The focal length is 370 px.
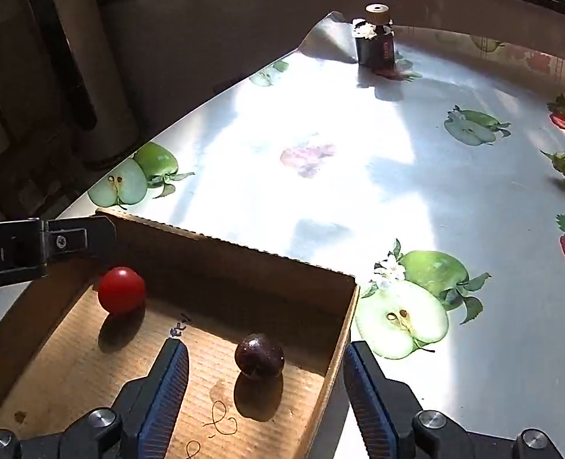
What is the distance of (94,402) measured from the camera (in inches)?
7.11

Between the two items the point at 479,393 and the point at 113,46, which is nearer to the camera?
the point at 479,393

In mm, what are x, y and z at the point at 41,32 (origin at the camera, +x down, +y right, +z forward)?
(-958, -1114, 1263)

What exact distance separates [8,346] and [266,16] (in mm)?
1366

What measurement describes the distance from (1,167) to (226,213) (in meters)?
1.45

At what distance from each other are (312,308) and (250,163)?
177 mm

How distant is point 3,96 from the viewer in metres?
1.31

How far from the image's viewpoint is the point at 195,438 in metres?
0.17

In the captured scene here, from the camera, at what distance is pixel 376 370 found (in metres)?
0.10

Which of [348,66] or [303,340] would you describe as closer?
[303,340]

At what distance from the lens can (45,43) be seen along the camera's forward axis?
4.313 ft

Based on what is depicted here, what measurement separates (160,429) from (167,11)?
1.75m

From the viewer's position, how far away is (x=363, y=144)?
13.71 inches

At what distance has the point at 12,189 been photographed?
1.24 m

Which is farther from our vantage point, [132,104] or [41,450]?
[132,104]

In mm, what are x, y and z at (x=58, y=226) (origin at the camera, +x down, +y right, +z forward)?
(-2, -87, 123)

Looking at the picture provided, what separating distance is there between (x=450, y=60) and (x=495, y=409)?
0.50 metres

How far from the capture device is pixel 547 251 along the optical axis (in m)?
0.23

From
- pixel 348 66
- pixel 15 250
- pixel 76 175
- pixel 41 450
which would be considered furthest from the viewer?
pixel 76 175

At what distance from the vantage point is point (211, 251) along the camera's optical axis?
224 mm

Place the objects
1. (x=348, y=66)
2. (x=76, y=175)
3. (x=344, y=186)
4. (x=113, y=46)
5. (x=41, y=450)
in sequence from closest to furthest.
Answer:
(x=41, y=450)
(x=344, y=186)
(x=348, y=66)
(x=76, y=175)
(x=113, y=46)

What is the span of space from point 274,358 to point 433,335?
0.320ft

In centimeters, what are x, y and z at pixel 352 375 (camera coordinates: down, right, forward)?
(4.5, 2.3, 10.6)
